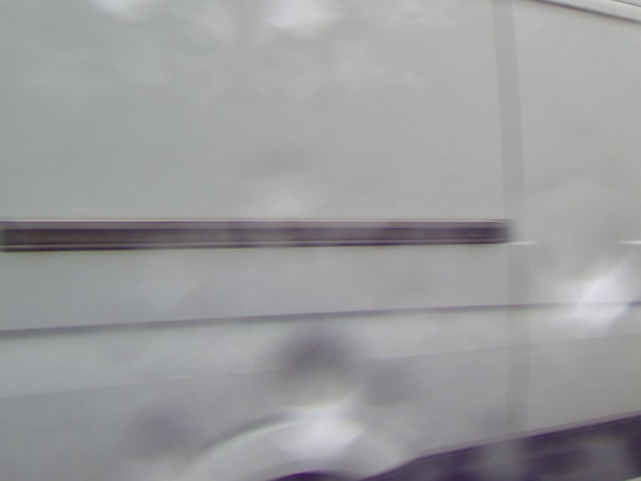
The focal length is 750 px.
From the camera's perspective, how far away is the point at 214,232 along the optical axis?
1877mm

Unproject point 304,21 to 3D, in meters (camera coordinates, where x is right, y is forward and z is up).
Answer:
(-0.04, 2.03, 0.58)

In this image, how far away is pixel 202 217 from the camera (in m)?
1.85

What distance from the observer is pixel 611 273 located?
2.44 metres

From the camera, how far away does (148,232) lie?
182cm

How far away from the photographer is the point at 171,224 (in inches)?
72.0

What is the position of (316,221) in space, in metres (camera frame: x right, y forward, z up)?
(-0.01, 1.94, 0.05)

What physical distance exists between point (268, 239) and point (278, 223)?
0.16ft

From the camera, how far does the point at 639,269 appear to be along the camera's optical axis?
249 centimetres

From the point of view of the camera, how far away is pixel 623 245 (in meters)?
2.44

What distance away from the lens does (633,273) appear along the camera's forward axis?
247cm

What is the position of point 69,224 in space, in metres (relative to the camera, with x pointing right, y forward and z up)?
(-0.54, 1.72, 0.04)

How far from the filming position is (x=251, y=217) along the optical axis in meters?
1.94
